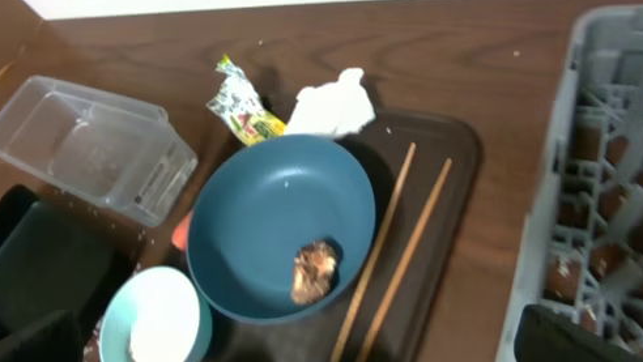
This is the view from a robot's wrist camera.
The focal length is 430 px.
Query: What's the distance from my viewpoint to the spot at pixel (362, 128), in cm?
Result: Approximately 49.7cm.
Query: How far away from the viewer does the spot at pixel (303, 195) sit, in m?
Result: That's 0.477m.
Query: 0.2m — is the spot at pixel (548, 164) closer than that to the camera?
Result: no
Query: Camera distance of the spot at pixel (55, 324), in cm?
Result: Depth: 8.1cm.
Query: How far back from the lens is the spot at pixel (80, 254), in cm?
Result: Roughly 54.7cm from the viewpoint.
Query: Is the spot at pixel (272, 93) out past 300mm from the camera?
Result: yes
